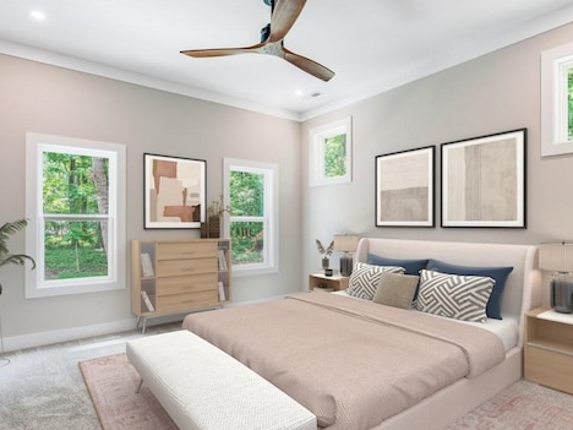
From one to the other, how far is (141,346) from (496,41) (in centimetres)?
405

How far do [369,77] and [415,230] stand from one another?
6.42 feet

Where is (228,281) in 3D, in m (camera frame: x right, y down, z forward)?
(-0.76, 0.89, 4.88)

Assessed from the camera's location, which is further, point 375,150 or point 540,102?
point 375,150

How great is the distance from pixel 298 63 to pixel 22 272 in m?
3.42

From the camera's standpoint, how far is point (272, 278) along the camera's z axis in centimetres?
557

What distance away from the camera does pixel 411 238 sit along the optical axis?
4135mm

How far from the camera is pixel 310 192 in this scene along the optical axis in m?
5.73

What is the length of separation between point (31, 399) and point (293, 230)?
3846mm

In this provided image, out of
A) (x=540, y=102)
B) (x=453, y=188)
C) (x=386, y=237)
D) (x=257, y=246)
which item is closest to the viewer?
(x=540, y=102)

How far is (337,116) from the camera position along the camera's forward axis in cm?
526

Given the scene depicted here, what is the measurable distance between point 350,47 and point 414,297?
8.36ft

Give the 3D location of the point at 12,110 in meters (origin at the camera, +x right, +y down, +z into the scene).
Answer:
(-2.72, -1.03, 3.83)

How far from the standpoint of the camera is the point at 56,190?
4.15 metres

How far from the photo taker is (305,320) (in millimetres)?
2890

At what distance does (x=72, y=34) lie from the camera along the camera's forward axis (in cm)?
362

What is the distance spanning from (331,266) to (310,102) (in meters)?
2.45

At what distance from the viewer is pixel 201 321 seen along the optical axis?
2.97 meters

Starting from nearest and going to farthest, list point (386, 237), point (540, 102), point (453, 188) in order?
1. point (540, 102)
2. point (453, 188)
3. point (386, 237)

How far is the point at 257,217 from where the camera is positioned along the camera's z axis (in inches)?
219

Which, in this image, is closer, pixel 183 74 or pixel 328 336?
pixel 328 336

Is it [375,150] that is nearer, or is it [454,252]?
[454,252]

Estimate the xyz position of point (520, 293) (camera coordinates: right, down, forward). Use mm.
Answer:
(2035, 679, 3004)
